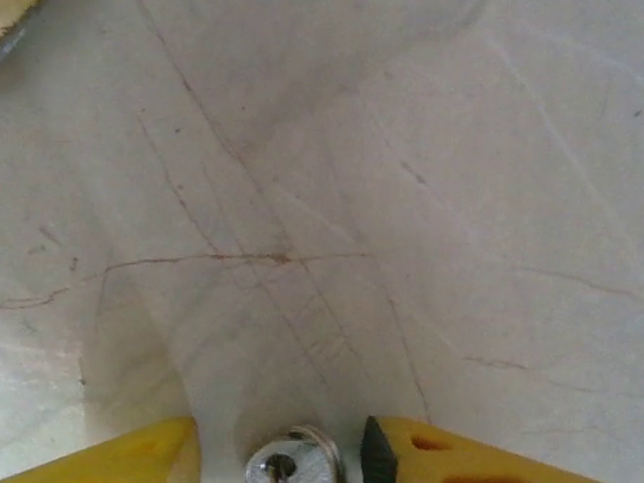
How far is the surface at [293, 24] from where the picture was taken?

75 millimeters

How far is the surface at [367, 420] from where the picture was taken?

93 millimeters

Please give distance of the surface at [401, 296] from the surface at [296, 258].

18 millimeters

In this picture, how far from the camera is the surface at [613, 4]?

79 millimeters

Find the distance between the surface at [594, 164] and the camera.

86 millimeters

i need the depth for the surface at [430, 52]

78 millimeters

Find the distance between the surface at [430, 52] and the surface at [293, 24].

20 millimeters

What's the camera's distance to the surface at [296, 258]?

85 millimeters

